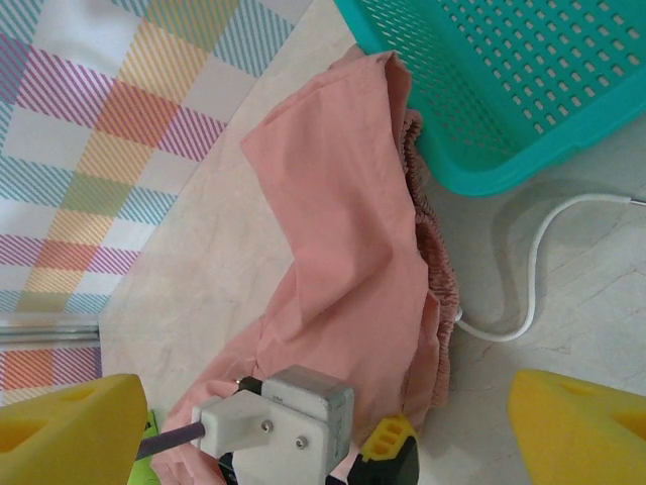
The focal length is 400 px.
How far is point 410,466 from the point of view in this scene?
0.233 metres

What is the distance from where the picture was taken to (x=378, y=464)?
0.219 meters

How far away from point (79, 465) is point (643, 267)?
0.289 meters

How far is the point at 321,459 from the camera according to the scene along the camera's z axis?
7.08 inches

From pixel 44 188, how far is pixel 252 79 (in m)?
0.357

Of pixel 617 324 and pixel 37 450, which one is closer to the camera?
pixel 37 450

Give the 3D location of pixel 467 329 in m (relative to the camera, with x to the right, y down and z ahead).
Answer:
(0.114, 0.066, 0.302)

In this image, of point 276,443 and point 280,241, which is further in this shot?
point 280,241

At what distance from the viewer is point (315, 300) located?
1.005 ft

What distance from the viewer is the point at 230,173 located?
1.917 ft

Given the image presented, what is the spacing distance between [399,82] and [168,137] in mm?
476

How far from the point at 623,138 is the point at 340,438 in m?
0.250

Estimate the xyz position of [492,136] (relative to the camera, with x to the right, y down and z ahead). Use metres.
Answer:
(0.121, -0.075, 0.275)

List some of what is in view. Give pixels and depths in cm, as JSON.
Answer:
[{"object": "white drawstring", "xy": [532, 269], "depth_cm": 27.7}]

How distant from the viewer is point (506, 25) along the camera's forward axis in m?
0.308

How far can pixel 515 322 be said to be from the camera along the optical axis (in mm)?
281

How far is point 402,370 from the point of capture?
265 millimetres

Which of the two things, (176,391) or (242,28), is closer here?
(242,28)
